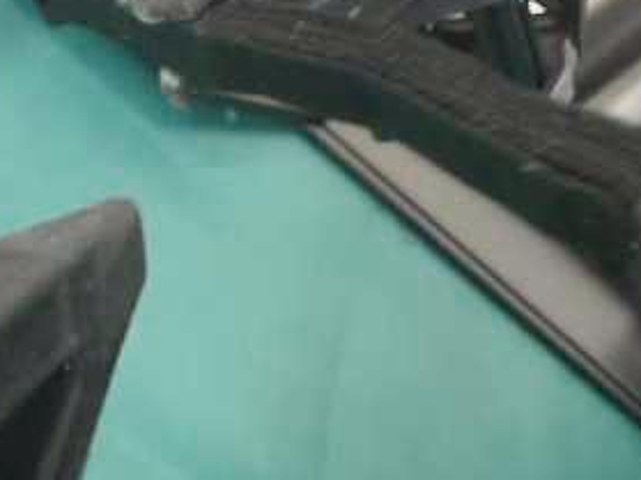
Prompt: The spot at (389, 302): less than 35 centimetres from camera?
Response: no

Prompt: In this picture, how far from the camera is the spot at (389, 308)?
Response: approx. 68.9 centimetres

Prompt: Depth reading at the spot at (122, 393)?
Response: approx. 52.4 centimetres

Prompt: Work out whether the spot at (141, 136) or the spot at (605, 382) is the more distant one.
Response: the spot at (605, 382)

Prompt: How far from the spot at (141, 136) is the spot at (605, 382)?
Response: approx. 30.5 centimetres

